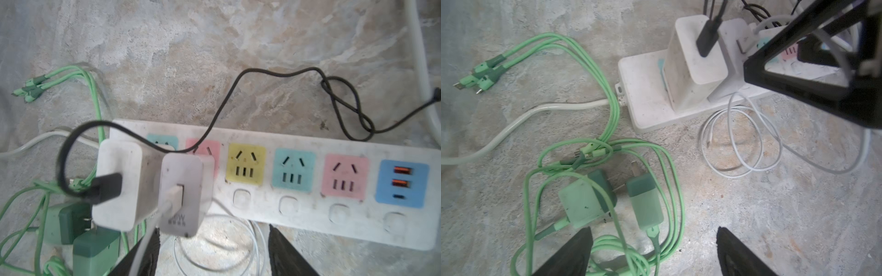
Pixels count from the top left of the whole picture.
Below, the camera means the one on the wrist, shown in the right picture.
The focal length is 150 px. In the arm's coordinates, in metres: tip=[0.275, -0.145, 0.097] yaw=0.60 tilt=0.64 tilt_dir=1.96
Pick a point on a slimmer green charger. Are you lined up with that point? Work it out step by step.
Slimmer green charger: at (647, 207)
Where the gripper would land, going straight down: (644, 213)
Offset right in the image ≈ 0.003 m
Offset up in the image ≈ 0.005 m
Image right, in the arm's axes = (cos(yaw), sin(yaw)) = (cos(0.60), sin(0.60)) = (0.825, 0.565)
Image up, in the arm's axes = (-sin(yaw), cos(yaw)) = (-0.565, 0.825)
Move = offset right × image right + offset up × image up = 0.003 × (0.825, 0.565) + 0.005 × (-0.565, 0.825) = (0.000, 0.006) m
Target = tip + move = (0.275, -0.145) + (0.000, 0.006) = (0.275, -0.139) m
Distance to move = √(0.000² + 0.006²) = 0.006 m
Lined up (within 0.02 m)? 0.006 < 0.02, so yes
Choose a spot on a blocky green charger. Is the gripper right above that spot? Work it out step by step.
Blocky green charger: at (581, 203)
Where the gripper would land, going straight down: (644, 213)
Offset right in the image ≈ -0.059 m
Offset up in the image ≈ 0.009 m
Image right, in the arm's axes = (cos(yaw), sin(yaw)) = (cos(0.60), sin(0.60)) = (0.825, 0.565)
Image up, in the arm's axes = (-sin(yaw), cos(yaw)) = (-0.565, 0.825)
Move = offset right × image right + offset up × image up = -0.059 × (0.825, 0.565) + 0.009 × (-0.565, 0.825) = (-0.054, -0.026) m
Target = tip + move = (0.275, -0.145) + (-0.054, -0.026) = (0.221, -0.171) m
Distance to move = √((-0.054)² + (-0.026)²) = 0.060 m
Lined up (within 0.02 m)? 0.060 ≥ 0.02, so no
